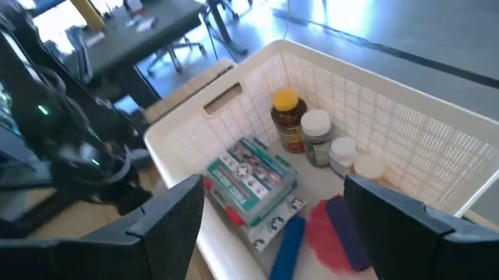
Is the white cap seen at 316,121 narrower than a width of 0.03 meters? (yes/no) No
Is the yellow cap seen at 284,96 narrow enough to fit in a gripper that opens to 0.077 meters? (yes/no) Yes
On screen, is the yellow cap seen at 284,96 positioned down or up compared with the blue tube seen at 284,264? Up
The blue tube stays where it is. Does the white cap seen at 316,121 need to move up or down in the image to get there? Down
